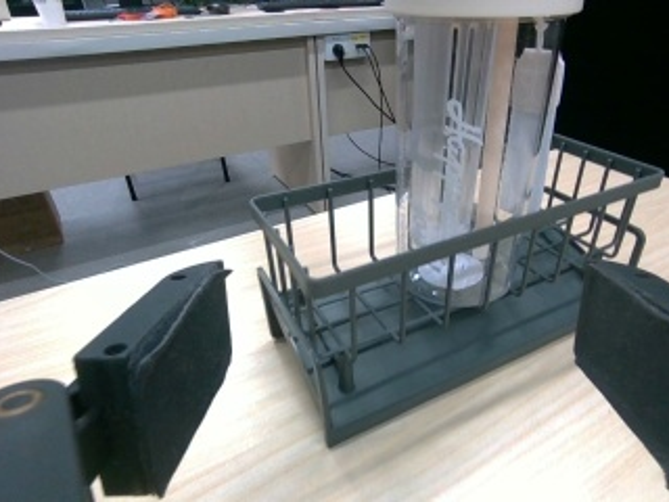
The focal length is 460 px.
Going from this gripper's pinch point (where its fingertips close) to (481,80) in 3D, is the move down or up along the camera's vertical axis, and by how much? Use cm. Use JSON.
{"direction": "up", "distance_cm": 8.1}

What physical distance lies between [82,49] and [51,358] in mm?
1190

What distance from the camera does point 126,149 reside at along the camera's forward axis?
142.5cm

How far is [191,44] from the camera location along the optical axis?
1.328m

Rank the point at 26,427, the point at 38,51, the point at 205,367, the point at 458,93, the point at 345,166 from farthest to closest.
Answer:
the point at 345,166, the point at 38,51, the point at 458,93, the point at 205,367, the point at 26,427

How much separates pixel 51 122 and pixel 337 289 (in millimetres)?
1411

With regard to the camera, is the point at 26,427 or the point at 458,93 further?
the point at 458,93

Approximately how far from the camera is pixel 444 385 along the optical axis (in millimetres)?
258

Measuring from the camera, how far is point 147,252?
168.5 cm

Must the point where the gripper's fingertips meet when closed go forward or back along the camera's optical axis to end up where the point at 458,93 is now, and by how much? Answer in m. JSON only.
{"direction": "forward", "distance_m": 0.082}

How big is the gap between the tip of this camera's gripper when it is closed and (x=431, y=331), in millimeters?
175

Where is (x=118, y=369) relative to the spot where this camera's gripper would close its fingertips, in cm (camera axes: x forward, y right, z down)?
(-4.7, -4.8, 0.9)

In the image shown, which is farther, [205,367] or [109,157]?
[109,157]

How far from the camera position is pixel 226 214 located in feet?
6.299

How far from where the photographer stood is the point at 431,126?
0.206 m

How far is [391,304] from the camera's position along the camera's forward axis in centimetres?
27.9

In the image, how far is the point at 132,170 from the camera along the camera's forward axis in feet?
4.804

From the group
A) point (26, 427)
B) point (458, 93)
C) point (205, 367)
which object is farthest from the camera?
point (458, 93)

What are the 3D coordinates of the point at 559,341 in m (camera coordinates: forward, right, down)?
(0.294, 0.151, 0.061)

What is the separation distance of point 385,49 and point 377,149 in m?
0.709

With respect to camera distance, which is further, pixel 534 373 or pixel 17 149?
pixel 17 149

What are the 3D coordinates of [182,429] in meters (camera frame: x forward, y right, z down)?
(0.080, -0.026, 0.031)

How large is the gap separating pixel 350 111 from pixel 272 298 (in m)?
1.491

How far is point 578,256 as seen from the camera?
1.057ft

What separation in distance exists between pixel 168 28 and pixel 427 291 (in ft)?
4.372

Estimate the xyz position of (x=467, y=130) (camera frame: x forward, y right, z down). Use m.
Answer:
(0.201, 0.060, -0.054)

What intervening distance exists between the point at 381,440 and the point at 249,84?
1.416 m
